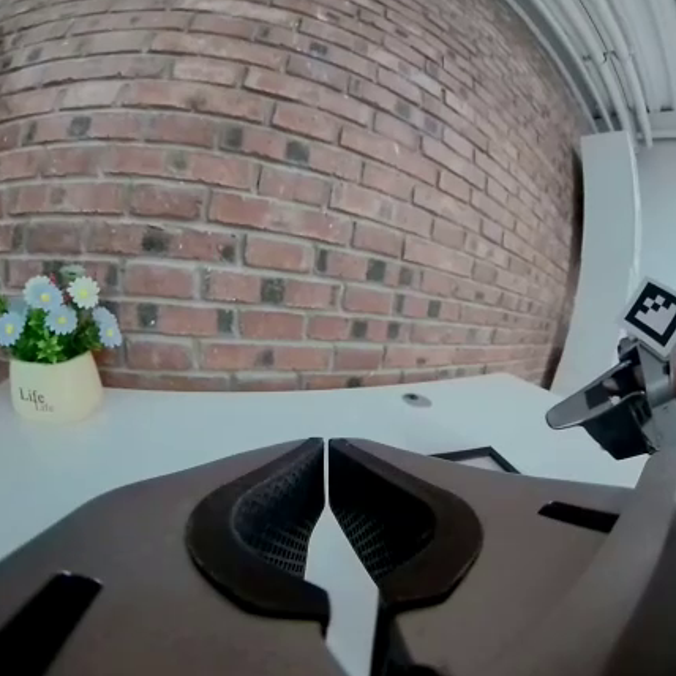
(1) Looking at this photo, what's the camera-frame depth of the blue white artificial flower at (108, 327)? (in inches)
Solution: around 9.1 inches
